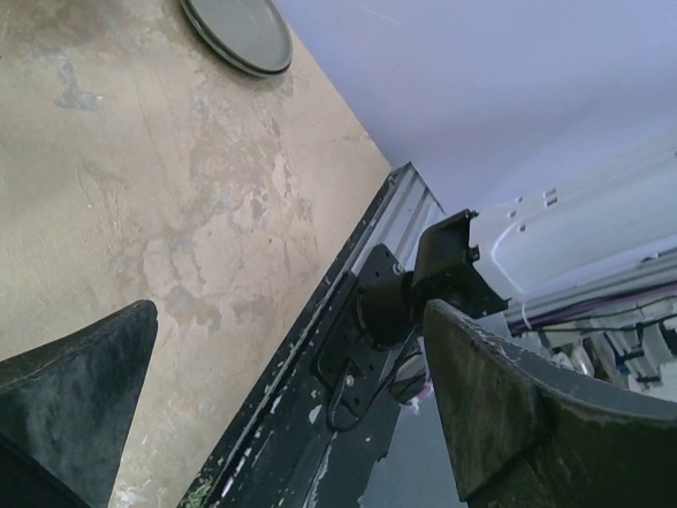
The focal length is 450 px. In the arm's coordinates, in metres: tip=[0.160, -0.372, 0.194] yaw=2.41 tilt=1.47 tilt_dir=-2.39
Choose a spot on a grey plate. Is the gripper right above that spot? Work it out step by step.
Grey plate: at (233, 9)
Spot straight below the gripper: (87, 409)
Gap right in the image ≈ 0.027 m
Gap up in the image ≈ 0.416 m
Image right, in the arm's axes = (cos(yaw), sin(yaw)) = (cos(2.41), sin(2.41)) = (-0.744, 0.668)
Image up, in the arm's axes = (-sin(yaw), cos(yaw)) = (-0.668, -0.744)
Move = gap right × image right + gap up × image up = 0.027 × (-0.744, 0.668) + 0.416 × (-0.668, -0.744) = (-0.298, -0.291) m
New position = tip + move = (0.160, -0.372) + (-0.298, -0.291) = (-0.138, -0.663) m
Length of the move = √((-0.298)² + (-0.291)²) = 0.417 m
Lined up (within 0.02 m)? 0.417 ≥ 0.02, so no
